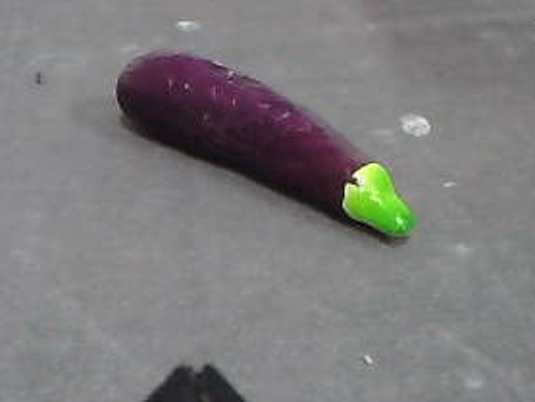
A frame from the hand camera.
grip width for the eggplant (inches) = 1.5
